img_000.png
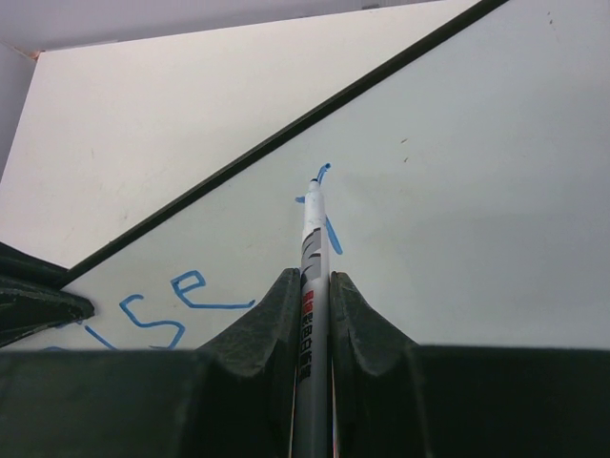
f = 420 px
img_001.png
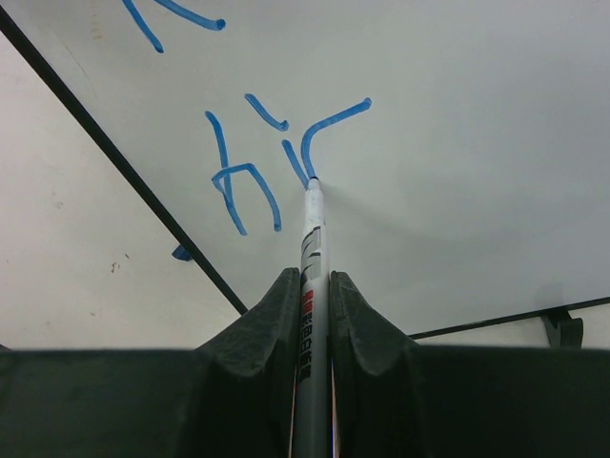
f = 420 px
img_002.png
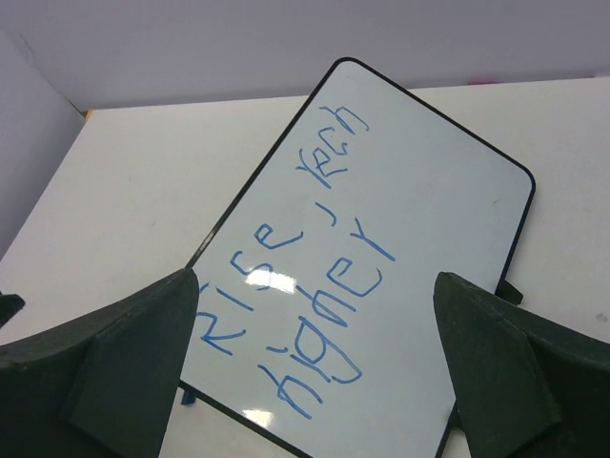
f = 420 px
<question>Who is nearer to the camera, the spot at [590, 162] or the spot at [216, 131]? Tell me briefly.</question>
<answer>The spot at [590, 162].</answer>
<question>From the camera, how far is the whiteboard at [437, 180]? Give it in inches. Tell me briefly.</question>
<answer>Depth: 18.9in.</answer>
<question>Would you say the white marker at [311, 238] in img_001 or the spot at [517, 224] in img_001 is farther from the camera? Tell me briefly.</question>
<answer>That's the spot at [517, 224] in img_001.</answer>
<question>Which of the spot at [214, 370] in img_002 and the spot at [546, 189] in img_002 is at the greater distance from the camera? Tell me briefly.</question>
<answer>The spot at [546, 189] in img_002 is more distant.</answer>
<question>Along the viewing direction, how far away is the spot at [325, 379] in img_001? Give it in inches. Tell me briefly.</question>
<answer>It's about 3.8in away.</answer>
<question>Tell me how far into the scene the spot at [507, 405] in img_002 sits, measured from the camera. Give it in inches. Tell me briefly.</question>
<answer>It's about 3.5in away.</answer>
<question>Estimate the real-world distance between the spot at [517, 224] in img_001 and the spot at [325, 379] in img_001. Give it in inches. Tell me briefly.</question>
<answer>They're about 5.8in apart.</answer>
